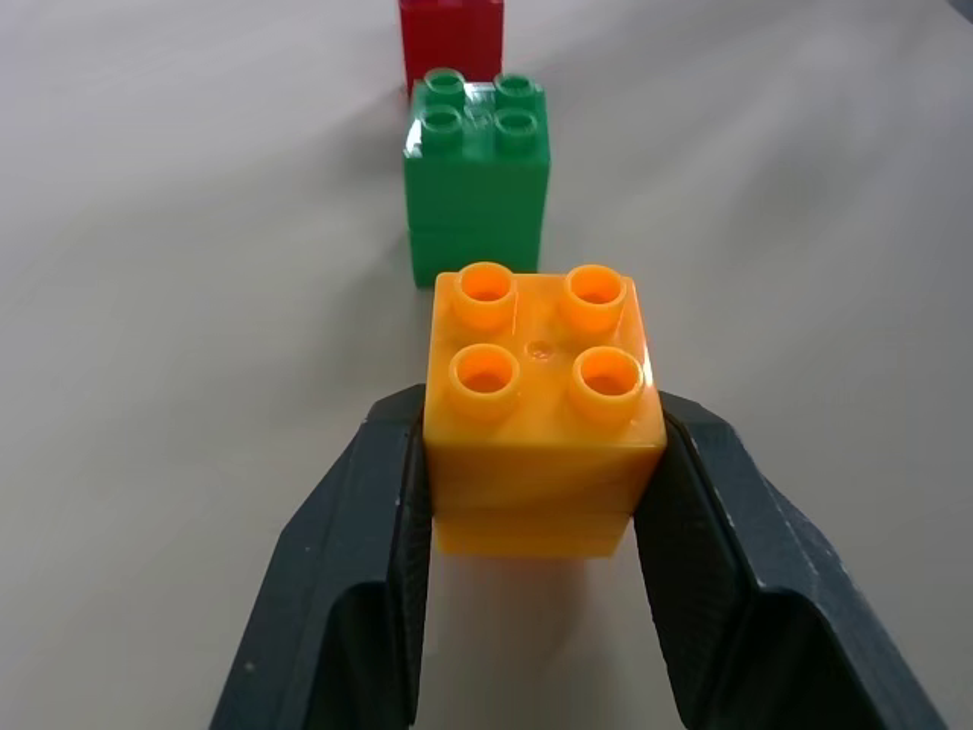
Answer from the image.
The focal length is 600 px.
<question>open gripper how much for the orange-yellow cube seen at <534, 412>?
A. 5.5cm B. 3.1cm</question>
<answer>B</answer>
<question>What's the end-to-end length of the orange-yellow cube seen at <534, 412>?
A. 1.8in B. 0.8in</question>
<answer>A</answer>
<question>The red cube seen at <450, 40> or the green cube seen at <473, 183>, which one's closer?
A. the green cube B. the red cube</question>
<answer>A</answer>
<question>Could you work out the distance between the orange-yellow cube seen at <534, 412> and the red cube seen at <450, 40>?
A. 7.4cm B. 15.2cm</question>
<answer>B</answer>
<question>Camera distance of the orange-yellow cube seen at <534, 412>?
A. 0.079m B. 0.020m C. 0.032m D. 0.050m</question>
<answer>A</answer>
